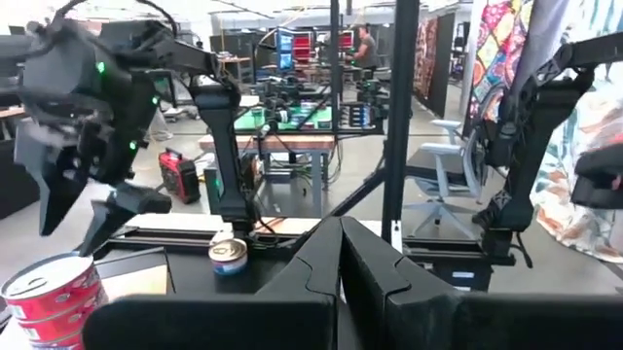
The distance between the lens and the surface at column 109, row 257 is 31.4 inches.
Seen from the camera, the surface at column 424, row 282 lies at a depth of 2.5 inches.
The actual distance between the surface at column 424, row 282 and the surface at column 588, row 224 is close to 111.1 inches.
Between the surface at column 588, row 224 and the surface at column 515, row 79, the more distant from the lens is the surface at column 515, row 79.
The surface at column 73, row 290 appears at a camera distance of 13.8 inches.
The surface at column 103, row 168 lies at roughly 13.2 inches from the camera.
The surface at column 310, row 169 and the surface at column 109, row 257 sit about 91.5 inches from each other.
